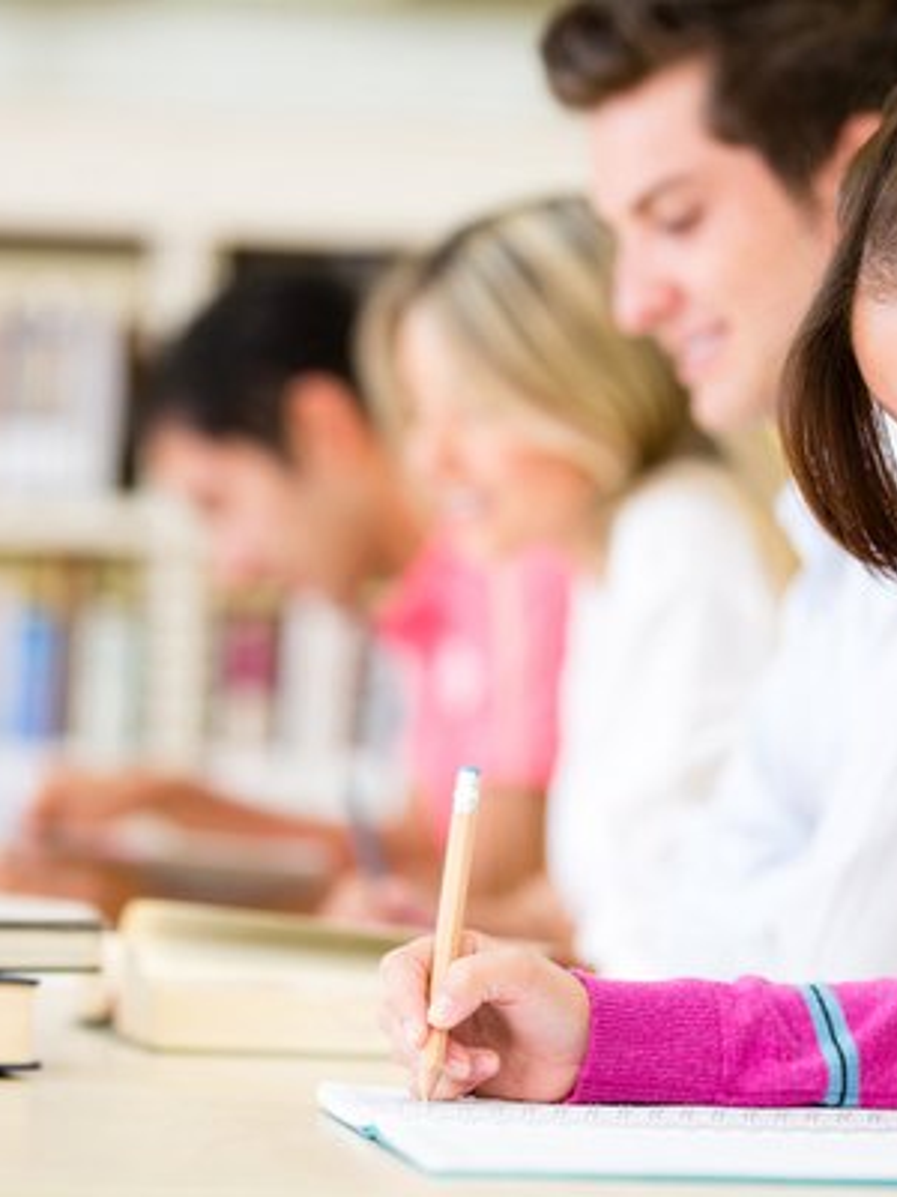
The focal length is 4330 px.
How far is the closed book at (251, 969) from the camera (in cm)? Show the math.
Endpoints: (103, 969), (379, 999)
Actual size ~ 12.0 cm
Size in pixels = sqrt((379 - 103)**2 + (999 - 969)**2) = 278 px
Distance from the camera = focal length * actual size / size in pixels = 4330 * 12.0 / 278 = 186.9 cm
